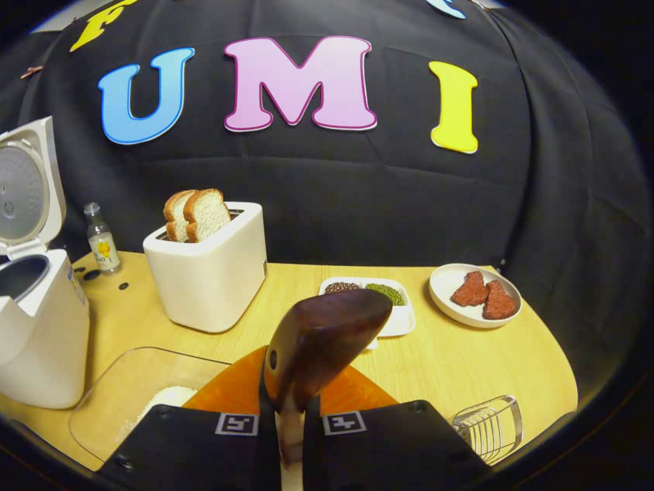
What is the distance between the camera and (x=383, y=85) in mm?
462

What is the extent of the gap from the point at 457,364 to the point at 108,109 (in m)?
0.99

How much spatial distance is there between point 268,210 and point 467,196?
1.803 feet

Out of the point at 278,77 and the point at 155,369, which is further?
the point at 278,77

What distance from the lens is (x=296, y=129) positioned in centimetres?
49.9

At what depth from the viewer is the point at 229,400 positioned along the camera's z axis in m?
0.07

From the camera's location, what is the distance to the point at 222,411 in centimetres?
6.6

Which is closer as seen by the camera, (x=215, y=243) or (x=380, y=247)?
(x=215, y=243)

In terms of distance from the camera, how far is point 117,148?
1.429ft

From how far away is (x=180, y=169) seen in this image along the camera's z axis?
50.2 centimetres

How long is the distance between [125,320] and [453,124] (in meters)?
0.88

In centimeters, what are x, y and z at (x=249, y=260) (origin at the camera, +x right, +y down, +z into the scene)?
(-12.1, 2.7, 37.8)

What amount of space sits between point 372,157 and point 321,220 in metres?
0.21

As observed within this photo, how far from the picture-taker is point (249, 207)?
1.349 ft

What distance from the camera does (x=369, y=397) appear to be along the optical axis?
0.09m

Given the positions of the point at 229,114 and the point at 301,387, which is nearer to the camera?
the point at 301,387

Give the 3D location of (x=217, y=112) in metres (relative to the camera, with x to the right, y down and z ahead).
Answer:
(-0.239, -0.355, 0.452)

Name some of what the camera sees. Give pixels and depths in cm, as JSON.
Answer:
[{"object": "small bottle", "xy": [102, 240], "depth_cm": 37.4}]
